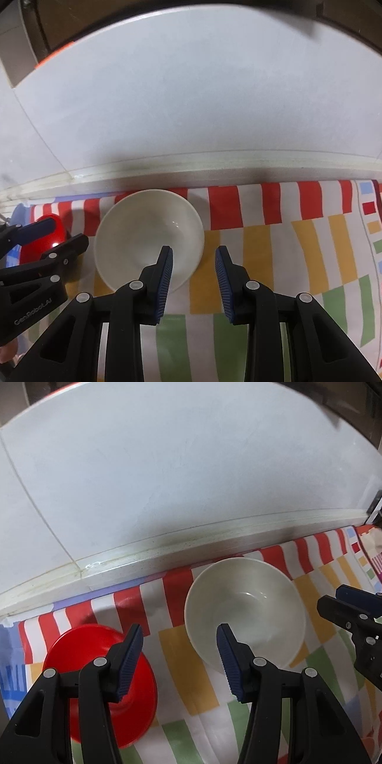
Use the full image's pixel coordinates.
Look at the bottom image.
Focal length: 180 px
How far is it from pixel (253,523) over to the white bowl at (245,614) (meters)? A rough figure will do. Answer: 0.13 m
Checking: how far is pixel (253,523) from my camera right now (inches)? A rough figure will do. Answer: 9 in
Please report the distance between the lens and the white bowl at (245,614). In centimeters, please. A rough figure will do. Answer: 21 cm
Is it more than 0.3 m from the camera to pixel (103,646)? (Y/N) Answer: N
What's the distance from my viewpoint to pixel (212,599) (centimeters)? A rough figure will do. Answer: 20 cm
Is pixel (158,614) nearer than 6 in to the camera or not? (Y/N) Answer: N
